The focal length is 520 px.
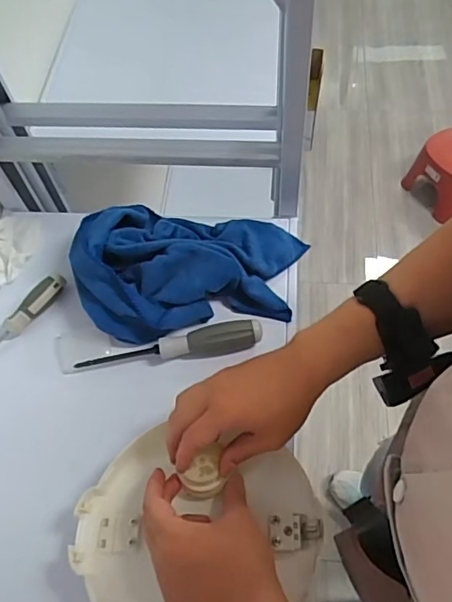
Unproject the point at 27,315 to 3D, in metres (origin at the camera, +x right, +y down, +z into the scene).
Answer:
(-0.236, 0.017, 0.623)

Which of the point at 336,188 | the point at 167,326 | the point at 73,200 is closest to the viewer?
the point at 167,326

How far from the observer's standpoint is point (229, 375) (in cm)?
47.5

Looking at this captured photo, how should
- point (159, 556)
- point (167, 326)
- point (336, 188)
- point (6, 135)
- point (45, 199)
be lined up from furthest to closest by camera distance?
point (336, 188)
point (45, 199)
point (6, 135)
point (167, 326)
point (159, 556)

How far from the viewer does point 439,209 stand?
6.065ft

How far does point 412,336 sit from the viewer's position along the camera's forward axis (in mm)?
454

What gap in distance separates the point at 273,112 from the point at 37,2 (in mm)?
451

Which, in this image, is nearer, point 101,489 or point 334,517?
point 101,489

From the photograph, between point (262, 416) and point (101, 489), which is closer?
point (262, 416)

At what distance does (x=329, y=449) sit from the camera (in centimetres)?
147.7

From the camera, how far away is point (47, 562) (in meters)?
0.514

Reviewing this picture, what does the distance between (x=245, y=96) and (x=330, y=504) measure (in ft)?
3.505

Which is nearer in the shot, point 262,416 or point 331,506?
point 262,416

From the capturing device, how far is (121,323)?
0.601 meters

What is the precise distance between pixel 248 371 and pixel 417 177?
1.571 m

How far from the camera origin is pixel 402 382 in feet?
1.536

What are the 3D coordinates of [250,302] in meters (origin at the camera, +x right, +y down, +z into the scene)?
(0.030, 0.001, 0.617)

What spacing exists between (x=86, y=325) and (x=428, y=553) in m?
0.445

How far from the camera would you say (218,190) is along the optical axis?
1.095m

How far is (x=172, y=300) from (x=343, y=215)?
135.9 cm

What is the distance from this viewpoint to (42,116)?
0.680 metres

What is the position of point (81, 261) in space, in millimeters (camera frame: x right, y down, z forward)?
(-165, -46, 594)

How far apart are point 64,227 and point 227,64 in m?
0.367
